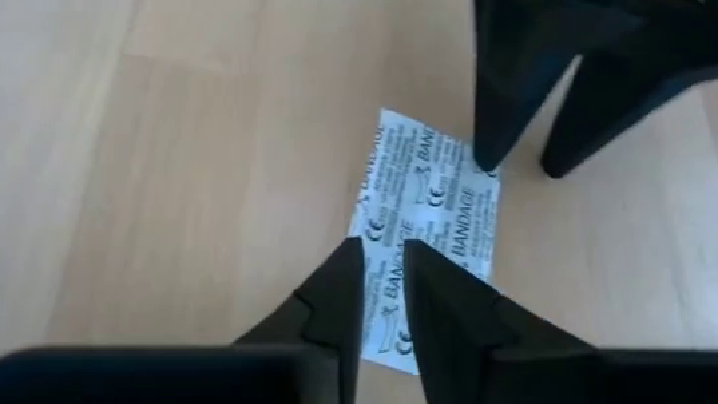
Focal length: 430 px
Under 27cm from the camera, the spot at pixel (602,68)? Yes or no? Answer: Yes.
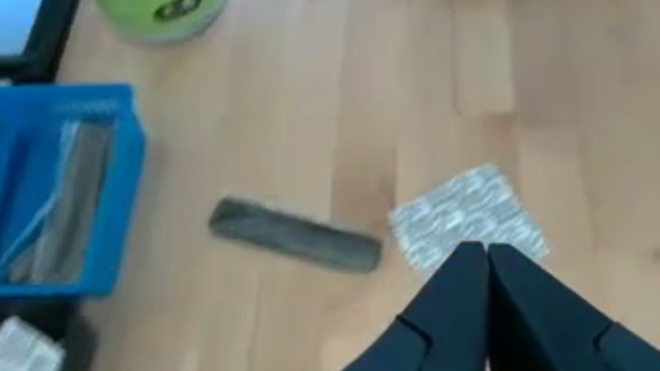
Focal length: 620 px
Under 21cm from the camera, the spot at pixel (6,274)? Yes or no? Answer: No.
